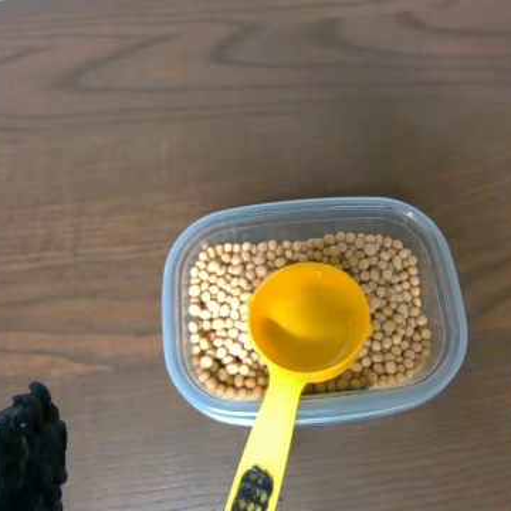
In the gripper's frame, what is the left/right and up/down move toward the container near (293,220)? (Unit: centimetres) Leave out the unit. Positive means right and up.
1.0, -2.5
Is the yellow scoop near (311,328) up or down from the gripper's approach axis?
down
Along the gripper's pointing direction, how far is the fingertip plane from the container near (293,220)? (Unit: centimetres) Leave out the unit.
18.3
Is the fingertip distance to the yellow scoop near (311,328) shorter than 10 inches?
yes
